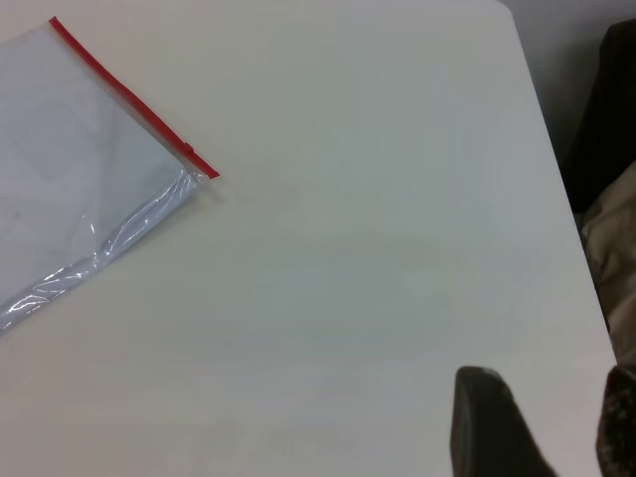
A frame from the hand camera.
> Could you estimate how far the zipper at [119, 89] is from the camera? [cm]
63 cm
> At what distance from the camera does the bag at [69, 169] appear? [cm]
57 cm
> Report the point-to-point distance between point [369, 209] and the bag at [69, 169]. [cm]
28 cm
